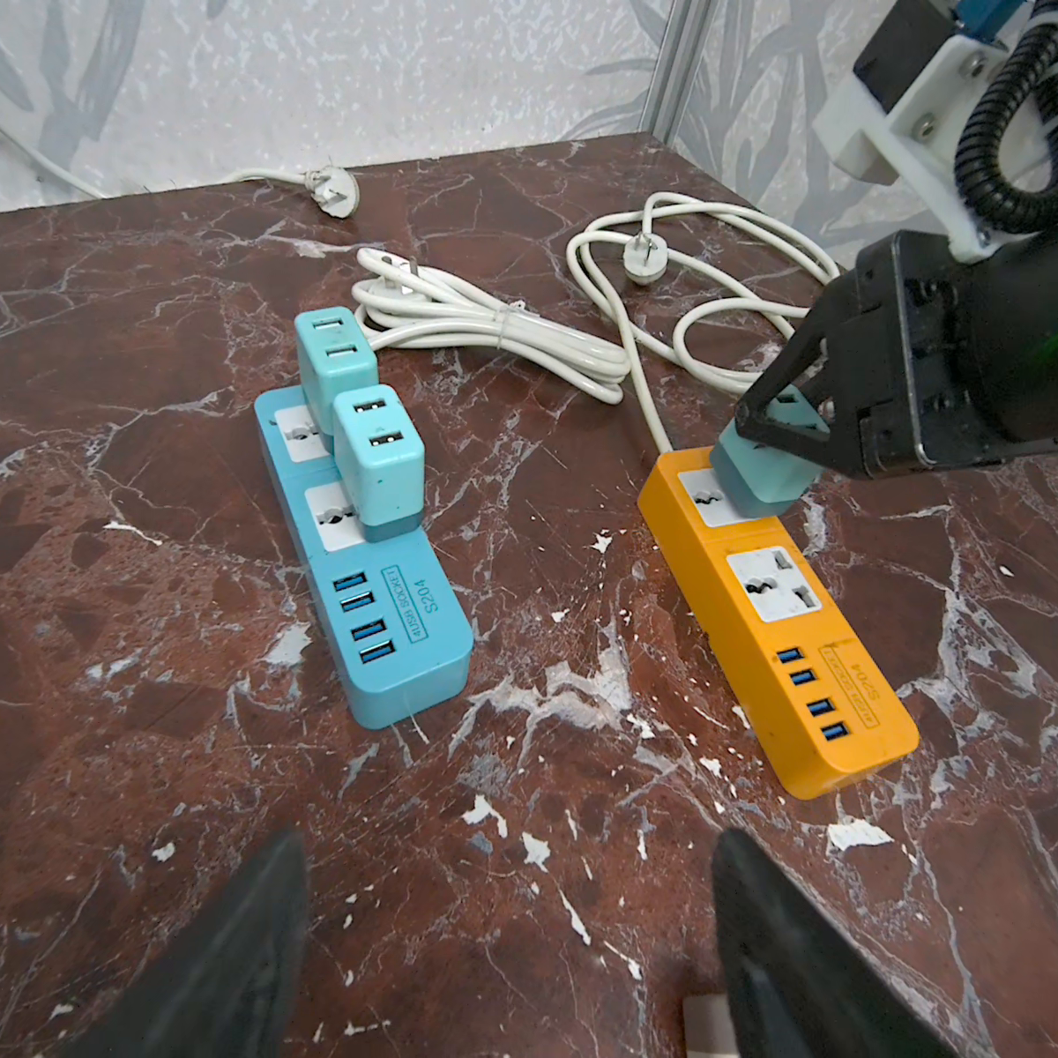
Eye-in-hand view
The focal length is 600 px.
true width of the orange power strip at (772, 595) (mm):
56
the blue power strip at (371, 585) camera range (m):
0.24
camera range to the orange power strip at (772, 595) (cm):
27
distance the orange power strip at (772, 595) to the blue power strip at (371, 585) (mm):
176
